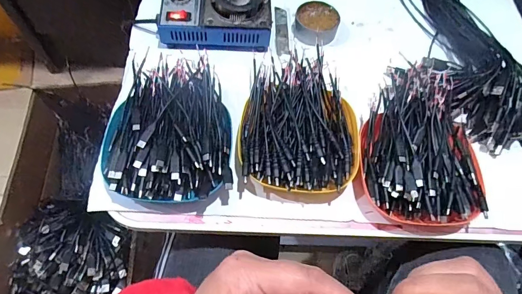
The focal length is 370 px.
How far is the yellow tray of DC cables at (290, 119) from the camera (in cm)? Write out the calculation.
Edges: (295, 49), (295, 193)
Real size ≈ 16.9 cm
Apparent size = 193 - 49 = 144 px
Depth = focal length · real size / apparent size = 370 · 16.9 / 144 = 43.4 cm
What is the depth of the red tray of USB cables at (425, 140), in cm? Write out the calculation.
Edges: (426, 58), (426, 234)
Real size ≈ 20.6 cm
Apparent size = 234 - 58 = 176 px
Depth = focal length · real size / apparent size = 370 · 20.6 / 176 = 43.3 cm
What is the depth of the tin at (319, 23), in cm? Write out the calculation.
Edges: (293, 23), (340, 23)
Real size ≈ 6.8 cm
Apparent size = 340 - 293 = 47 px
Depth = focal length · real size / apparent size = 370 · 6.8 / 47 = 53.5 cm
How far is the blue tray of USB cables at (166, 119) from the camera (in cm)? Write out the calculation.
Edges: (162, 55), (162, 202)
Real size ≈ 16.9 cm
Apparent size = 202 - 55 = 147 px
Depth = focal length · real size / apparent size = 370 · 16.9 / 147 = 42.5 cm
